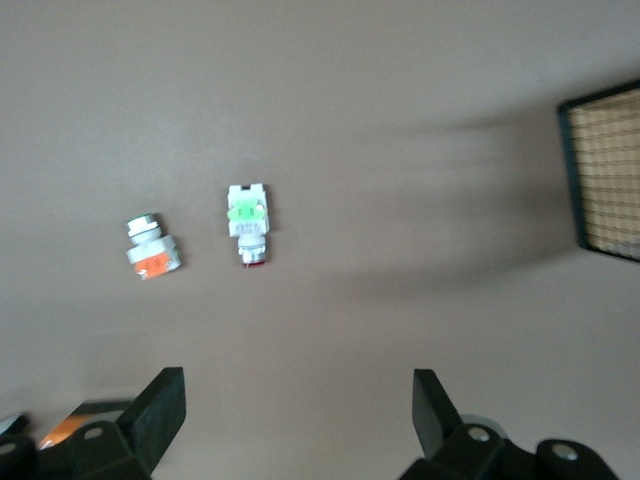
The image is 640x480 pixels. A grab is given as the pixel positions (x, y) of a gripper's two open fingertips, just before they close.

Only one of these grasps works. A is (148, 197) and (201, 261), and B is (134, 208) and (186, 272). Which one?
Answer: B

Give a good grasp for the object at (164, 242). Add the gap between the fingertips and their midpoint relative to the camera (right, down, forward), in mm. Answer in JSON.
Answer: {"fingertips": [[136, 211], [172, 275]], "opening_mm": 78, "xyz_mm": [-181, 0, 415]}

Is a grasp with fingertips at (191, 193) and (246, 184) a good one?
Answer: No

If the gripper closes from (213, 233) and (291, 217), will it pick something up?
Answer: Yes

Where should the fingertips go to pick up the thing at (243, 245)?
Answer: [[224, 227], [279, 222]]

